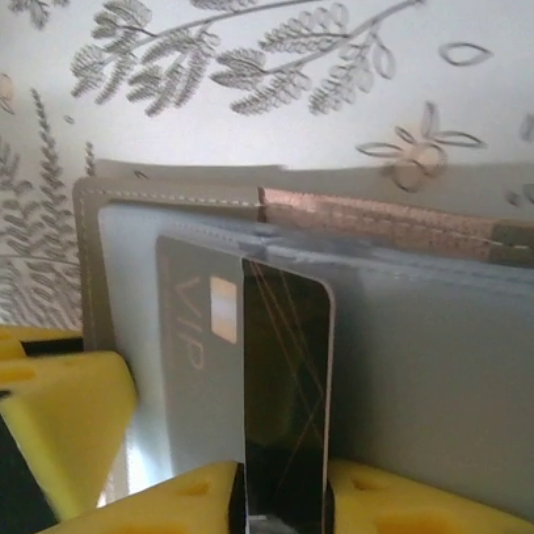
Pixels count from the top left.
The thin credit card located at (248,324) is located 3.1 cm from the end effector's fingertips.
